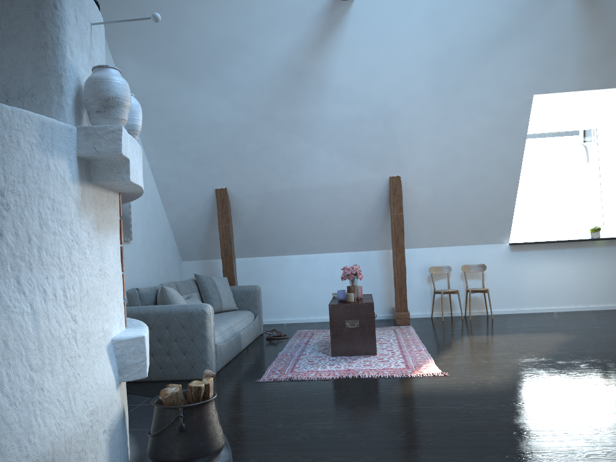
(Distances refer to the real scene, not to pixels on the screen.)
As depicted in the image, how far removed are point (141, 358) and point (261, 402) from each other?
1.32 metres

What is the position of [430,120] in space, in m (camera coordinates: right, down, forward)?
(1.41, -1.28, 6.14)

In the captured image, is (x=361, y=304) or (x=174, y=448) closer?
(x=174, y=448)

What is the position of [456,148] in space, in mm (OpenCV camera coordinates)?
(1775, -979, 6361)

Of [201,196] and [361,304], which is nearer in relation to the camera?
[361,304]

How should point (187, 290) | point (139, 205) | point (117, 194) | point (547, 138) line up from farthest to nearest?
point (547, 138) → point (139, 205) → point (187, 290) → point (117, 194)

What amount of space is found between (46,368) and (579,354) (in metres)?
4.21

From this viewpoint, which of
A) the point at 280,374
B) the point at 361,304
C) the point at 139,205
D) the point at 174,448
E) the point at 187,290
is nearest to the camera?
the point at 174,448

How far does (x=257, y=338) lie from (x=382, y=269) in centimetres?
211

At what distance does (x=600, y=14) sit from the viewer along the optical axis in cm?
534

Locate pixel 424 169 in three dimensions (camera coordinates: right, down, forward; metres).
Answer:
(1.43, -0.75, 6.56)

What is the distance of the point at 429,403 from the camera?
3.38 metres

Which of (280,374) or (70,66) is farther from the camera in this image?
(280,374)

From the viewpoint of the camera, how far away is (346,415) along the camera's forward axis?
3.22 metres

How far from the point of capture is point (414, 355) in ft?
15.9

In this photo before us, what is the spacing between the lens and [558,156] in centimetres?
1275

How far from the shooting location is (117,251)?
8.90 ft

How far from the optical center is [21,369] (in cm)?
177

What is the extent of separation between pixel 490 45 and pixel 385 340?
329 centimetres

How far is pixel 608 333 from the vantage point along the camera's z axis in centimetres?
539

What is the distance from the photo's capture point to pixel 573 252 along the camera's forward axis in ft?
23.5

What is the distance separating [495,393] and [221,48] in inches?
170

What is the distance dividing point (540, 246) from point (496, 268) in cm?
65
